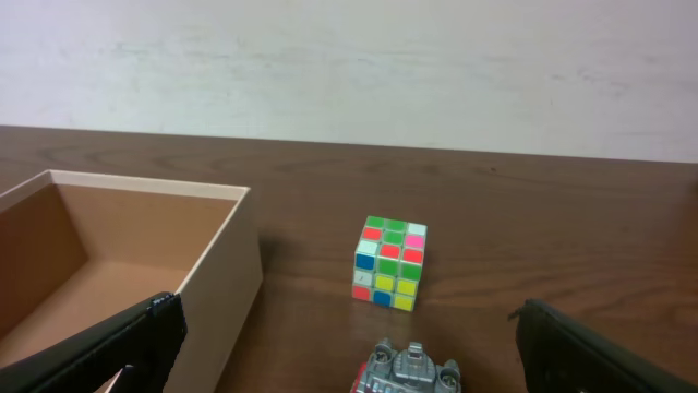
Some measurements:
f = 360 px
How far forward, along the gripper's axis, is the colour cube from the tips of the jaws?
166 mm
How far to the side of the end effector does the colour cube lie?
33 mm to the right
